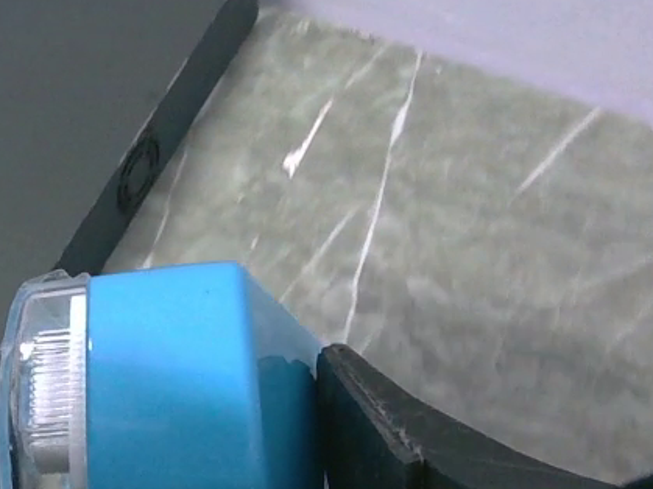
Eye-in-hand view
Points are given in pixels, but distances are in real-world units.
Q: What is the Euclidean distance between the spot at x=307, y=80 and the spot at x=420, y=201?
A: 9.1 cm
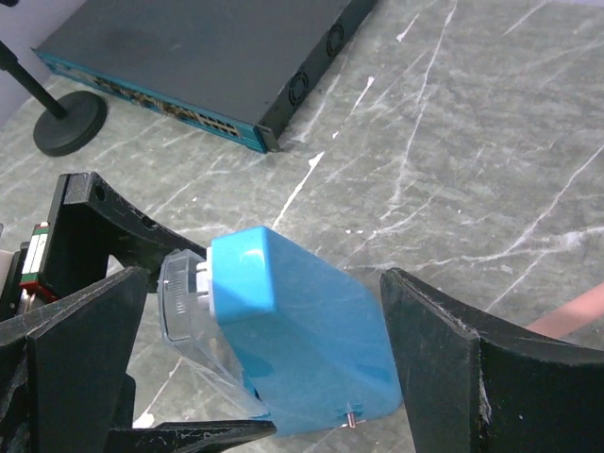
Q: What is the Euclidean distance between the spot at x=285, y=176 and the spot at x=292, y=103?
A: 8.8 cm
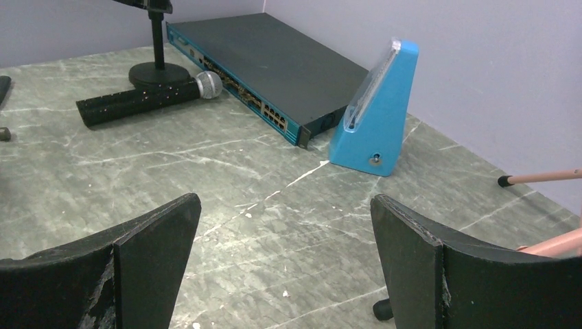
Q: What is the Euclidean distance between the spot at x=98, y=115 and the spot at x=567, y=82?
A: 72.9 cm
